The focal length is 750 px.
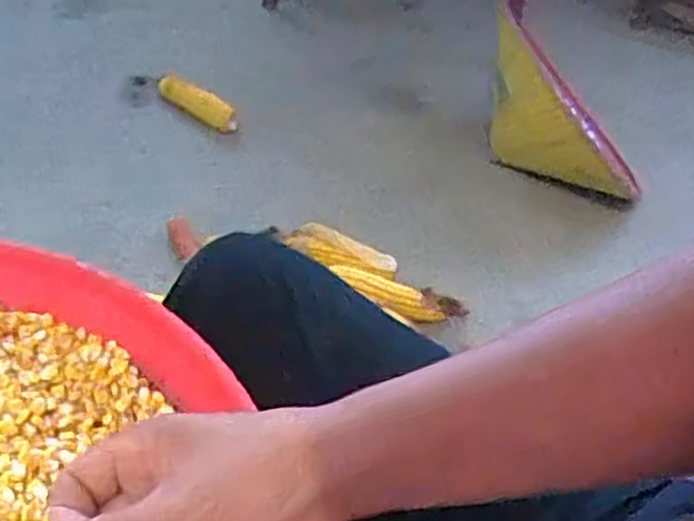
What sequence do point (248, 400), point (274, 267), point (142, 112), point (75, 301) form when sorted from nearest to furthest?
point (248, 400), point (75, 301), point (274, 267), point (142, 112)

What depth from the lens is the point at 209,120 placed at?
1506 mm

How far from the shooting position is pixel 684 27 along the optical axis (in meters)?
2.38

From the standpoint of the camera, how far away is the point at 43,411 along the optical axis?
0.43 meters

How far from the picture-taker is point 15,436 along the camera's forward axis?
1.352ft

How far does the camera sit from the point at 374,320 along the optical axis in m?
0.52

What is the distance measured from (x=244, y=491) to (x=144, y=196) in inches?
49.75

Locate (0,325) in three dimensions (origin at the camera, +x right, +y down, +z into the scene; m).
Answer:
(-0.228, 0.042, 0.470)

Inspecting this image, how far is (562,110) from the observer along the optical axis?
1.49 meters

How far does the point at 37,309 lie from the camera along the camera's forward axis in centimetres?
48.0

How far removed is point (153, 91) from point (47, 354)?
3.703 ft

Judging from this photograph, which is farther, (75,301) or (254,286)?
(254,286)

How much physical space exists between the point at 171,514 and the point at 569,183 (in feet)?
4.45

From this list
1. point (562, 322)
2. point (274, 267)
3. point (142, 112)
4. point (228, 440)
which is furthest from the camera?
point (142, 112)

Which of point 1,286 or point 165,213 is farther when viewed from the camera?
point 165,213

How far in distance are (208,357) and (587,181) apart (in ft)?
4.04

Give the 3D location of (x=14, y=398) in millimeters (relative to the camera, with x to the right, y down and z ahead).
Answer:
(-201, 83, 429)

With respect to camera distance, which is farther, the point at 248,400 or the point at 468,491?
the point at 248,400

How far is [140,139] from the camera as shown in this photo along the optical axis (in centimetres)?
142.9

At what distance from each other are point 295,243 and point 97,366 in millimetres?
743

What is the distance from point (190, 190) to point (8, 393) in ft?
3.59

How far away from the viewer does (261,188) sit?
5.004 feet

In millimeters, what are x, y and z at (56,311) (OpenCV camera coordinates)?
(-193, 34, 478)
